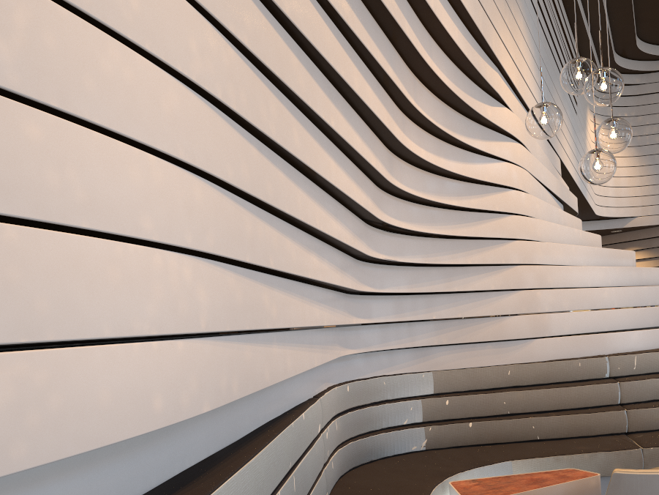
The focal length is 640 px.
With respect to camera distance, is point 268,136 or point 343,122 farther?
point 343,122

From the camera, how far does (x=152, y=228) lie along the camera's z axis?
1248 mm

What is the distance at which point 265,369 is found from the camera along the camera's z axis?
1.94 metres

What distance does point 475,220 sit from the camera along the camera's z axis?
4426 millimetres

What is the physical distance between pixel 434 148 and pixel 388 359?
1.40 meters

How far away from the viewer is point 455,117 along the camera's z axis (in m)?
4.01

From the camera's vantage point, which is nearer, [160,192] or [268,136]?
[160,192]

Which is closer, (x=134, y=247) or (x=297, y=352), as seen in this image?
(x=134, y=247)

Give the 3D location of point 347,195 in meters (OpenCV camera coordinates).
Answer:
(0.08, -0.21, 2.77)

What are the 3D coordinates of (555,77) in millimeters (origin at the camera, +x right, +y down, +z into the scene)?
(2382, -1774, 7048)

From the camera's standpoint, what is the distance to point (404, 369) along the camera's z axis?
4.34m

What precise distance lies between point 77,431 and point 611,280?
5.21 meters

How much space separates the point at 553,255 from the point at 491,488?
228 cm

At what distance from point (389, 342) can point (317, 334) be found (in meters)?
1.39

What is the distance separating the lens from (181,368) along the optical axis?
4.32 ft

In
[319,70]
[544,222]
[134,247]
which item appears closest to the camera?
[134,247]

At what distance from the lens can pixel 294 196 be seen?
2.16 metres

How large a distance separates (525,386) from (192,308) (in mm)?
3795

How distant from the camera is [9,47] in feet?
3.18

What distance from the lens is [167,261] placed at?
1302 millimetres

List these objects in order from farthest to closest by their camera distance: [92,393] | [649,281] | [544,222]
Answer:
[649,281]
[544,222]
[92,393]

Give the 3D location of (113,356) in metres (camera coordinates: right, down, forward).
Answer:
(-0.37, 0.19, 1.10)

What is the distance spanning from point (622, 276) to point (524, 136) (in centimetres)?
158
